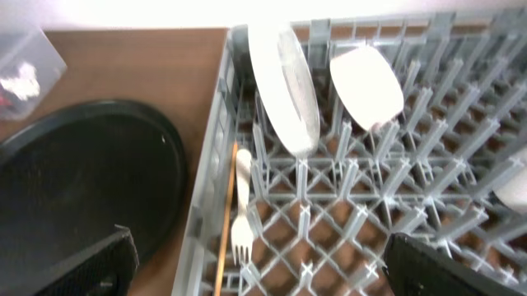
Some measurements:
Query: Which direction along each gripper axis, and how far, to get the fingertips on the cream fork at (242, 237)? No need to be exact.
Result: 0.02 meters to the left, 0.15 meters down and 0.17 meters forward
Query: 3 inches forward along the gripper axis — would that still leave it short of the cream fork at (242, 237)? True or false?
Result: true
